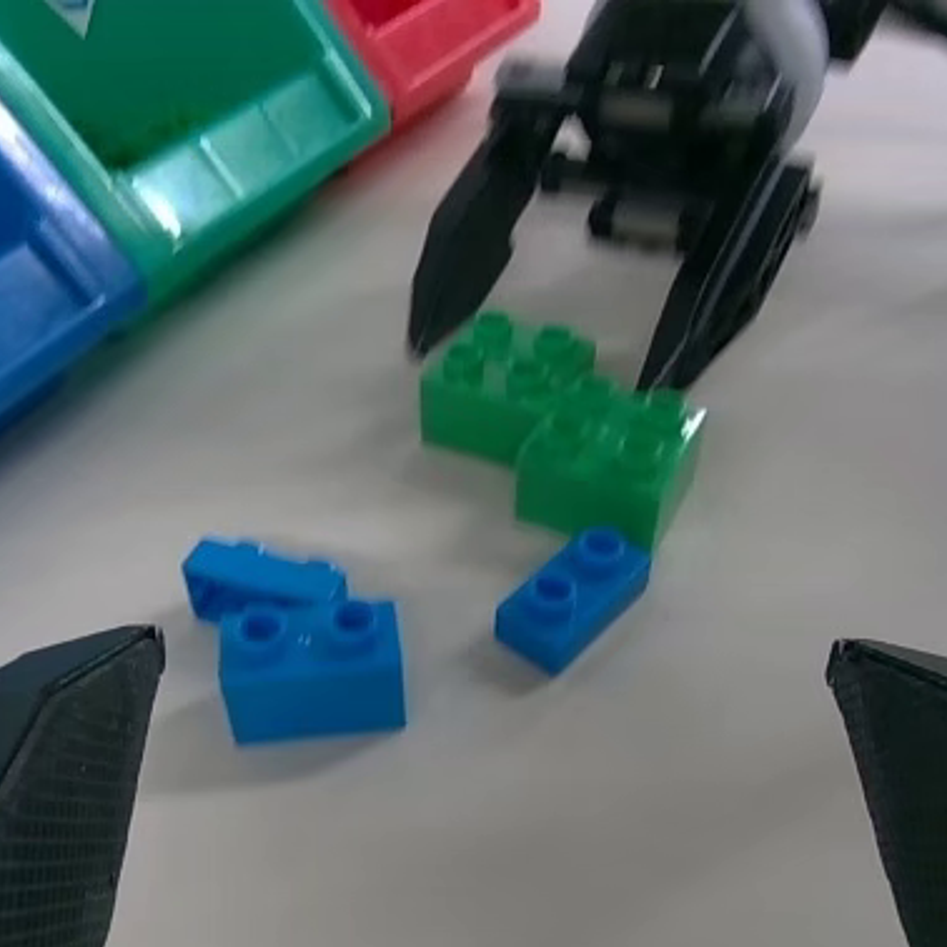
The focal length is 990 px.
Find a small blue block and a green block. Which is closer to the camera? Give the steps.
Small blue block: at (597, 574), depth ≈ 19.0 cm
Green block: at (492, 387), depth ≈ 22.7 cm
Compare the depths: 19.0 < 22.7
Closer to the camera: small blue block
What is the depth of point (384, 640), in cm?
17.4
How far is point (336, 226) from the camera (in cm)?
30.9
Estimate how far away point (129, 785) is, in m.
0.09
